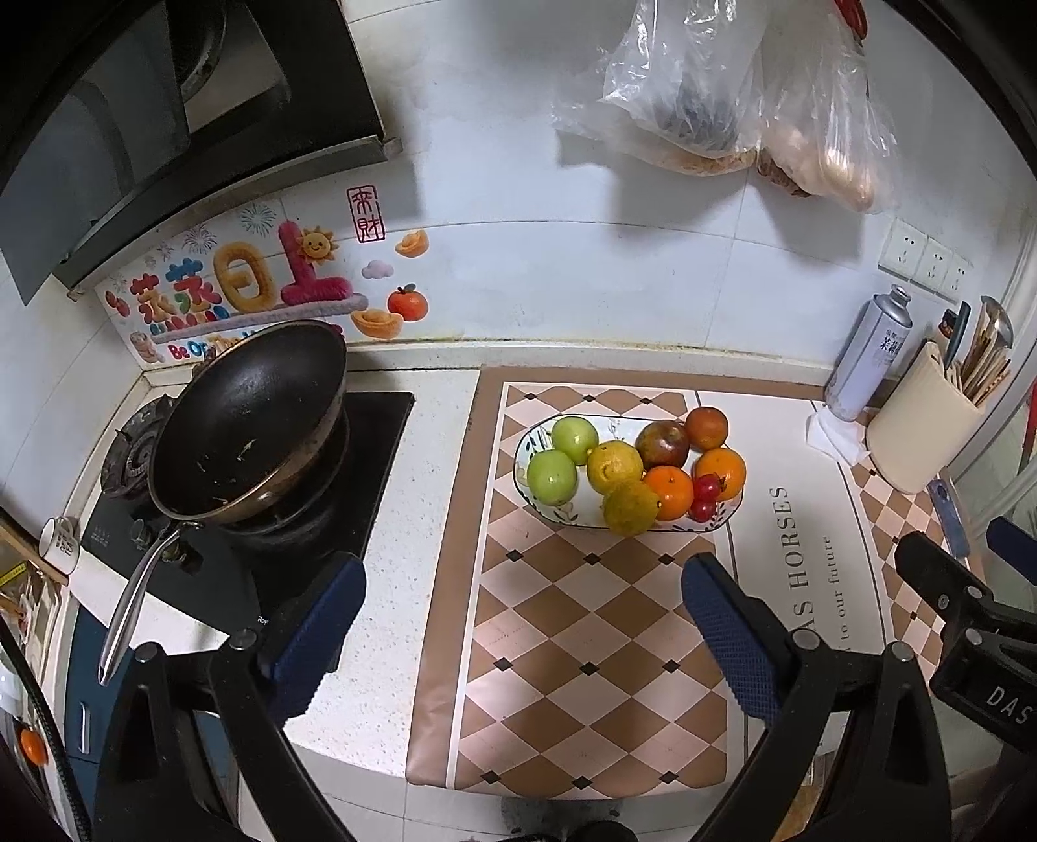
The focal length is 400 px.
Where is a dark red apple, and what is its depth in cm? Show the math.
Position in the image: (662, 444)
Edge pixels: (661, 420), (663, 466)
Apparent span = √((663 - 661)² + (466 - 420)²) = 46 px
True span ≈ 5.2 cm
Depth = focal length × true span / apparent span = 400 × 5.2 / 46 = 45.2 cm
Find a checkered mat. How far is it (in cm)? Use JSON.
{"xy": [584, 635], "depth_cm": 35.5}
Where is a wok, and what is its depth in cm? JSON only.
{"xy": [250, 421], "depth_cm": 47.2}
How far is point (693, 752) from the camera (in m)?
0.264
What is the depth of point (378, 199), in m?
0.408
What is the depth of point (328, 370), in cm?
44.4
